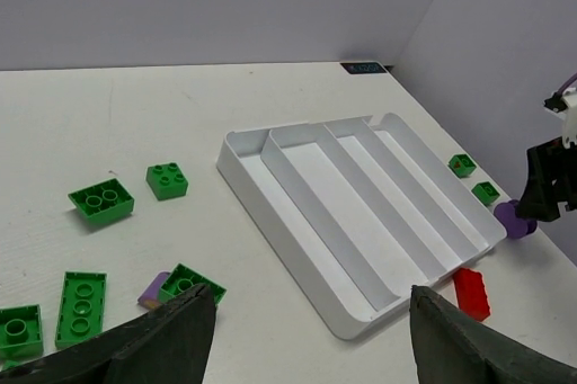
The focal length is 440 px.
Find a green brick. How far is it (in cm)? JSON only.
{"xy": [15, 328], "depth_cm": 32.4}
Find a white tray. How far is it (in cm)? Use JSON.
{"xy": [358, 207], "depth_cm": 58.3}
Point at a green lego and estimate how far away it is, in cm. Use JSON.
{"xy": [82, 291], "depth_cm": 36.8}
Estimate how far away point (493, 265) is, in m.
0.632
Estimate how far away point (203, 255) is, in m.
0.446
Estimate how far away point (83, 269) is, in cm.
38.7
